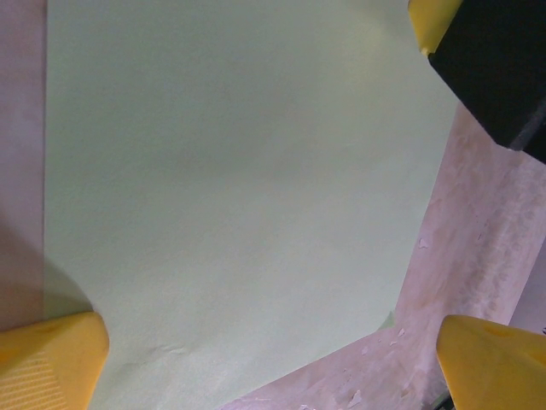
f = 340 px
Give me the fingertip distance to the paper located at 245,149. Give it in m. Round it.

0.05

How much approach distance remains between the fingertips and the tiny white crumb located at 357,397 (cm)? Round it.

8

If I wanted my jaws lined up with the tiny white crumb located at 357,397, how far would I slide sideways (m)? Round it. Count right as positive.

0.06

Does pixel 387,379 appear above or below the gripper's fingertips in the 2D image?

below

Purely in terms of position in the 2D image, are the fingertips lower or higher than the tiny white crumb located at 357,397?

higher

